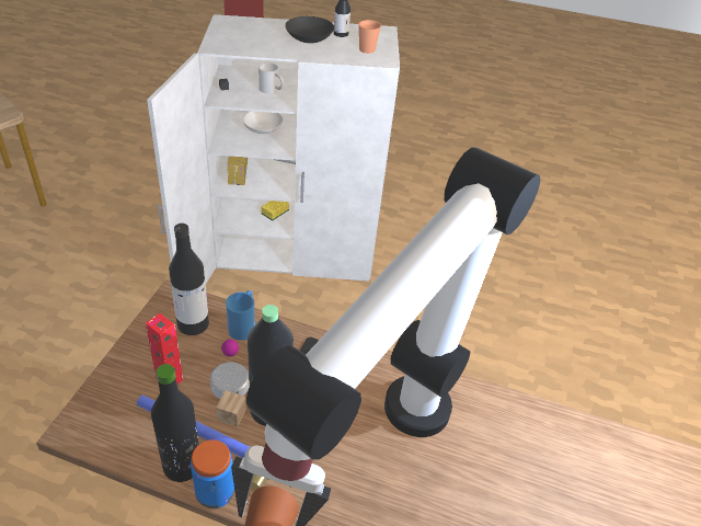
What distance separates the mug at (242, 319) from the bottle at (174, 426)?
The segment joining the mug at (242, 319) and the bottle at (174, 426) has a length of 0.39 metres.

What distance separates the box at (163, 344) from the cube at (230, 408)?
The segment joining the box at (163, 344) and the cube at (230, 408) has a length of 0.19 metres.

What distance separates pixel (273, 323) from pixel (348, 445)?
The segment joining pixel (273, 323) and pixel (348, 445) has a length of 0.34 metres.

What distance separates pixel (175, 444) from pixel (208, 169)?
The segment joining pixel (175, 444) and pixel (208, 169) has a length of 1.40 metres.

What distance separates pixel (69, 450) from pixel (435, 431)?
The segment joining pixel (69, 450) and pixel (435, 431) has a length of 0.75 metres.

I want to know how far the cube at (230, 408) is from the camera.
In this image, the depth of the cube at (230, 408) is roughly 1.35 metres.

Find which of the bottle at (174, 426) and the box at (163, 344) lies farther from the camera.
Comparing the box at (163, 344) and the bottle at (174, 426), the more distant object is the box.

